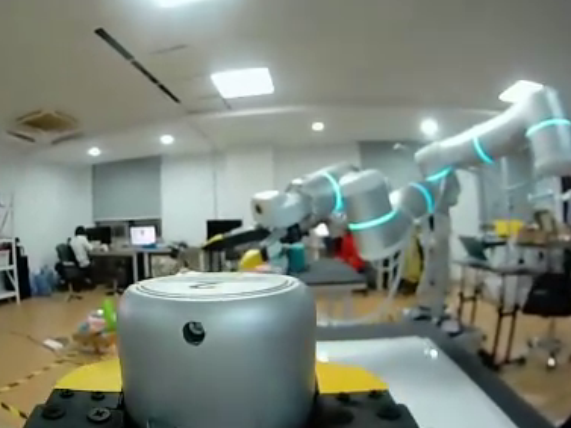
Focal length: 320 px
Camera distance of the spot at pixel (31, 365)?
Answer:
Approx. 168.1 centimetres
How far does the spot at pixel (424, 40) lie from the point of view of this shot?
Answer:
Approx. 246.1 centimetres
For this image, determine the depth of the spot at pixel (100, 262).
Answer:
Approx. 487.2 centimetres
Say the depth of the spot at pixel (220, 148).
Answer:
Approx. 524.2 centimetres
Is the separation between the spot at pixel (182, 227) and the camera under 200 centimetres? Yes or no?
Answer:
No
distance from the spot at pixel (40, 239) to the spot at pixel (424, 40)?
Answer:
Approx. 593.8 centimetres
